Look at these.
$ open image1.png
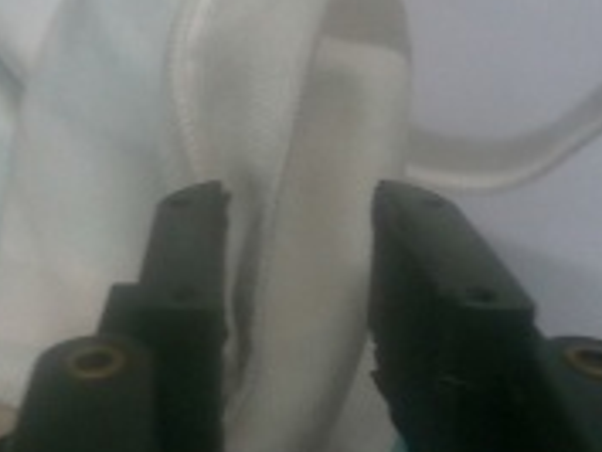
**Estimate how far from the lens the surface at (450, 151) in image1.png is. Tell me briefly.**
21.6 cm from the camera.

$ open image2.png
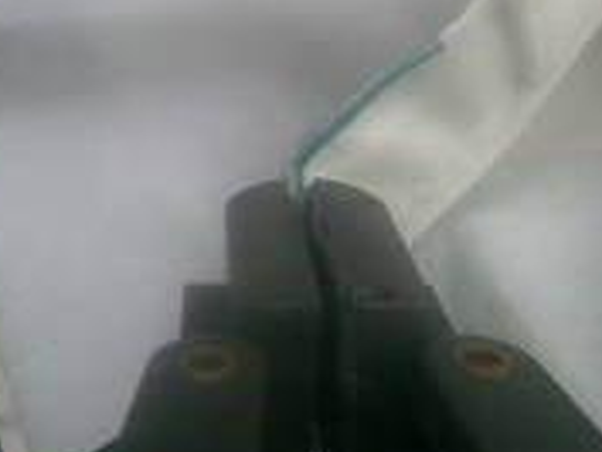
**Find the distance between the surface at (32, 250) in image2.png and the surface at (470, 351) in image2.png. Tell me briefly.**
9.7 cm

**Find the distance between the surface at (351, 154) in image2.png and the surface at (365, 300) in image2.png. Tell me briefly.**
About 5.0 cm apart.

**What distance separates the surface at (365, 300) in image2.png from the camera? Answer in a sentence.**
Its depth is about 8.0 cm.

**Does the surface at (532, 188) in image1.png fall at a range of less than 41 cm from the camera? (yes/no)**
yes

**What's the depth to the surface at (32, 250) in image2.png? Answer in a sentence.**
It's 14.2 cm away.

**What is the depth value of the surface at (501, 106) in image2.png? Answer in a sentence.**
The depth is 13.4 cm.

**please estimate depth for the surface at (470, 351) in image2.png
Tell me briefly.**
About 7.5 cm from the camera.

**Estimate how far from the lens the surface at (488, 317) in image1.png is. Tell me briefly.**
Close to 7.8 cm.

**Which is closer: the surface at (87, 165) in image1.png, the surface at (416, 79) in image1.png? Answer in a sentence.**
I'd say the surface at (87, 165) in image1.png.

